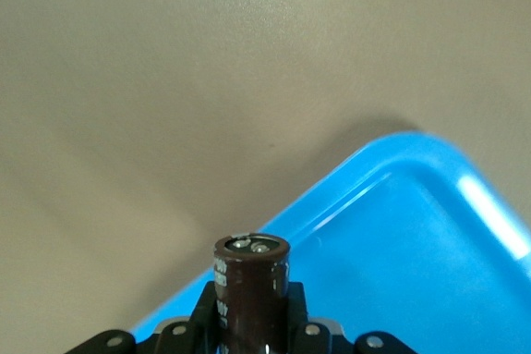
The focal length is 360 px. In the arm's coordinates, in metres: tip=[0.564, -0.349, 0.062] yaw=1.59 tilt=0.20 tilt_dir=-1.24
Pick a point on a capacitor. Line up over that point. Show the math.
Capacitor: at (251, 296)
Going straight down, the gripper lands at: (253, 315)
Offset right in the image: about 0.008 m
Offset up in the image: about 0.026 m
Image right, in the arm's axes = (cos(yaw), sin(yaw)) = (cos(1.59), sin(1.59)) = (-0.019, 1.000)
Image up, in the arm's axes = (-sin(yaw), cos(yaw)) = (-1.000, -0.019)
Move = offset right * image right + offset up * image up = 0.008 * (-0.019, 1.000) + 0.026 * (-1.000, -0.019) = (-0.026, 0.008) m
Goal = tip + move = (0.564, -0.349) + (-0.026, 0.008) = (0.538, -0.341) m
Distance to move = sqrt((-0.026)^2 + 0.008^2) = 0.027 m
Lined up already (within 0.02 m)? 0.027 >= 0.02, so no
